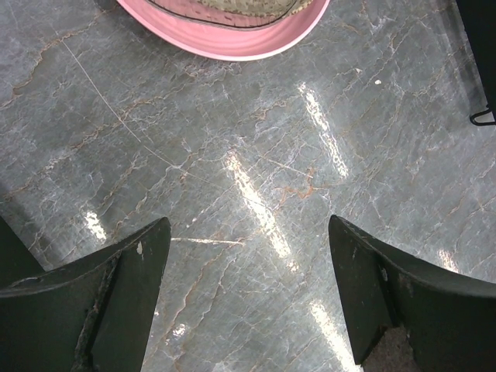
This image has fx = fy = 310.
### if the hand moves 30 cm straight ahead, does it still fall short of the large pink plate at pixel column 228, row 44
No

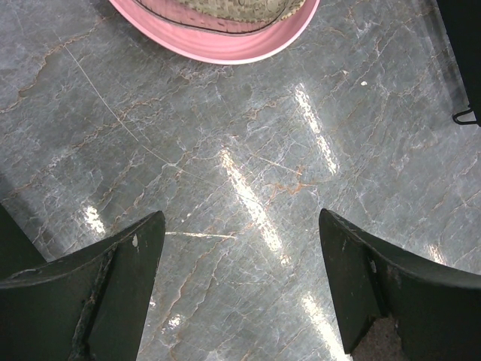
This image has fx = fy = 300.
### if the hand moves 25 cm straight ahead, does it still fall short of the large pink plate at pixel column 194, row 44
No

